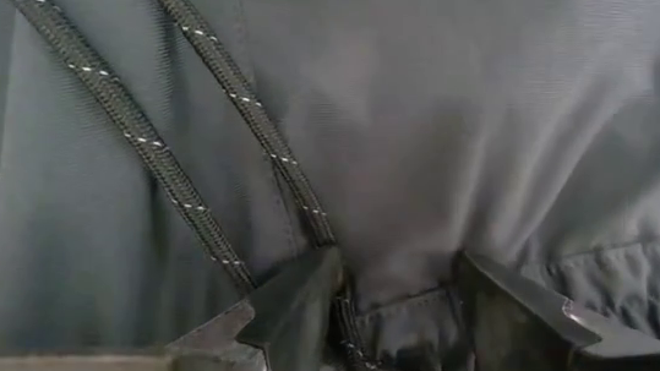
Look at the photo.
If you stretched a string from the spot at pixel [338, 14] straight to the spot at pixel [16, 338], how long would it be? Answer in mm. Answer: 112mm.
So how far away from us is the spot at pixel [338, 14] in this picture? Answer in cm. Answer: 10.0cm.
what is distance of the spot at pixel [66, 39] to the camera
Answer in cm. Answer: 9.5cm.
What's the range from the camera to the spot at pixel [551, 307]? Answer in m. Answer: 0.068m.
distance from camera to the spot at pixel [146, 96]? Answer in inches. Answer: 4.0in.
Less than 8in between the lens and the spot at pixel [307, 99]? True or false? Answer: True.
